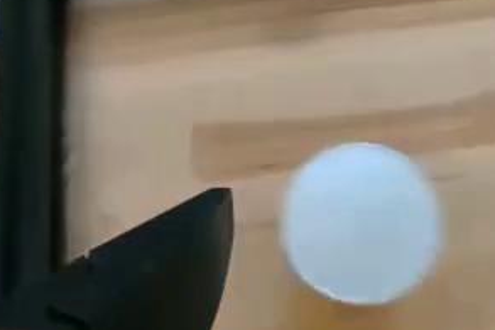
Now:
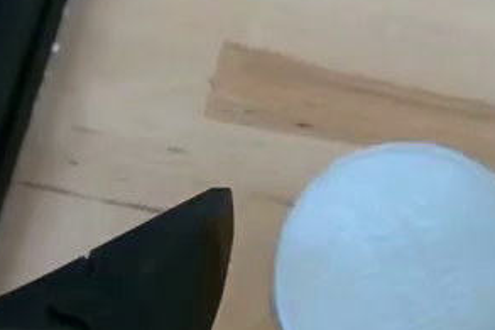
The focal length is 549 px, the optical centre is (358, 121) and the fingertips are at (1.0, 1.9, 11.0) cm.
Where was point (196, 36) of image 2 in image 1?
[171, 127]
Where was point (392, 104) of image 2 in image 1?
[325, 132]
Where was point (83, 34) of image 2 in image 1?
[87, 151]
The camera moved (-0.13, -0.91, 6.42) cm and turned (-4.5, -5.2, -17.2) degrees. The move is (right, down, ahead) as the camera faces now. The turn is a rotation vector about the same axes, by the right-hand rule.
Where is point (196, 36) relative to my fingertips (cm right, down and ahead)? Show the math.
In image 1: (171, 127)
Lens distortion: small
Without the rotation = (171, 127) rotated by (4.5, 5.2, 17.2) degrees = (236, 38)
Shift in x = 236 - 196 = 40 px
Pixels from centre = 236 - 358 = -122 px
Depth = (focal length · move right - pixels from centre · move ahead) / shift = (549 · (-0.13) - (-122) · 6.42) / 40 = (-71.37 - (-783.24)) / 40 = 711.87 / 40 = 17.8 cm
Right of the camera = (x - centre x) · depth / focal length = (196 - 358) · 17.8 / 549 = -5.3 cm
Down from the camera = (y - centre y) · depth / focal length = (36 - 121) · 17.8 / 549 = -2.8 cm
Offset = (right, down, depth) - fingertips = (-5.3, -2.8, 17.8) - (1.0, 1.9, 11.0) = (-6.3, -4.7, 6.8) cm
Between the fingers? no
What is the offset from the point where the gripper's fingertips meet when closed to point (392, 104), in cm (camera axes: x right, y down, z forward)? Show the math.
In image 1: (325, 132)
Lens distortion: small
Without the rotation = (325, 132) rotated by (4.5, 5.2, 17.2) degrees = (379, 87)
Shift in y = 87 - 104 = -17 px
Pixels from centre = 87 - 121 = -34 px
Depth = (focal length · move down - pixels from centre · move ahead) / shift = (549 · (-0.91) - (-34) · 6.42) / (-17) = (-499.59 - (-218.28)) / (-17) = -281.31 / (-17) = 16.5 cm
Right of the camera = (x - centre x) · depth / focal length = (392 - 358) · 16.5 / 549 = 1.0 cm
Down from the camera = (y - centre y) · depth / focal length = (104 - 121) · 16.5 / 549 = -0.5 cm
Offset = (right, down, depth) - fingertips = (1.0, -0.5, 16.5) - (1.0, 1.9, 11.0) = (0.0, -2.4, 5.5) cm
Between the fingers? no
